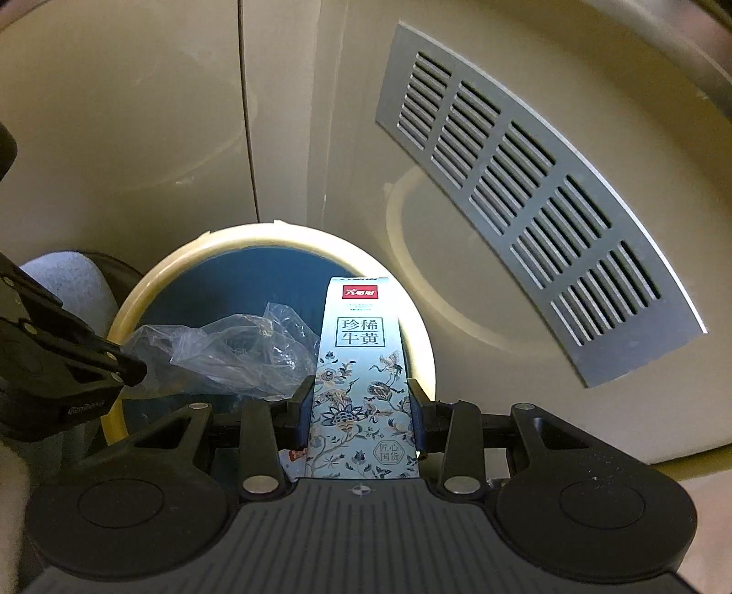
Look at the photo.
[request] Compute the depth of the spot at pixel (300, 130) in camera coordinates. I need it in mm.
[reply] 327 millimetres
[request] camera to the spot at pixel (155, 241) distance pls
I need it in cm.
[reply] 33.5 centimetres
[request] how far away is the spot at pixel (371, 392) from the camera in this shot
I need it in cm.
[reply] 12.6 centimetres
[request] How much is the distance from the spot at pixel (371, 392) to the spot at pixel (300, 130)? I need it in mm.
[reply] 306 millimetres
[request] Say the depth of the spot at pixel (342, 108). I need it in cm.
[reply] 26.2 centimetres
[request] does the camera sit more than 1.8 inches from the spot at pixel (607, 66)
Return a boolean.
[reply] true
